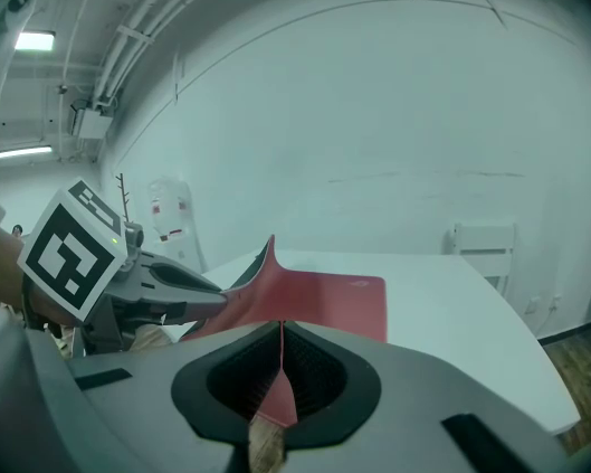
point [196, 221] behind point [251, 205] (depth) - 25 cm
point [369, 234] range from camera - 78 cm
depth offset point [213, 271] relative to point [311, 282] - 15 cm
farther one between point [310, 202] and point [373, 330] - point [310, 202]
d(point [213, 271], point [310, 202]) - 56 cm
d(point [373, 330], point [369, 234]) - 59 cm
